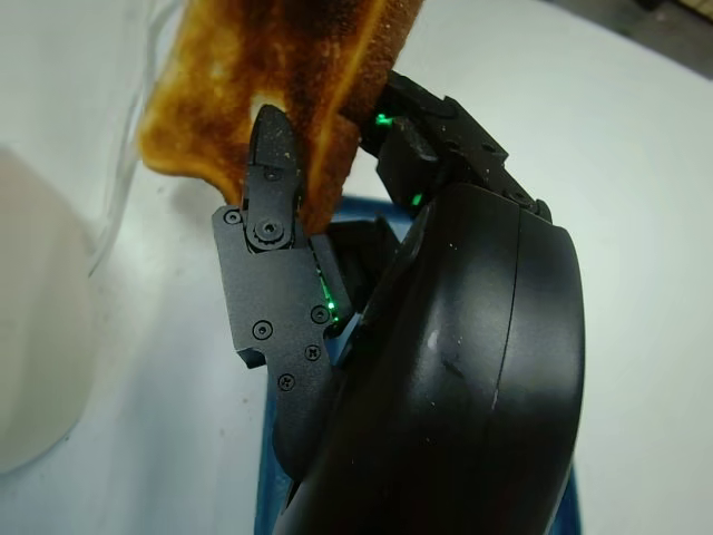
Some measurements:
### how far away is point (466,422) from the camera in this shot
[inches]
2.0 inches.

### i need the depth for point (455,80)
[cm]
26.2 centimeters.

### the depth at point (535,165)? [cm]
25.1 centimeters.

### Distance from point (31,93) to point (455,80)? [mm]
280 millimeters.

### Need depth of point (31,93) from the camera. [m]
0.185 meters.

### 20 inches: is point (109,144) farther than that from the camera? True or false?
False.

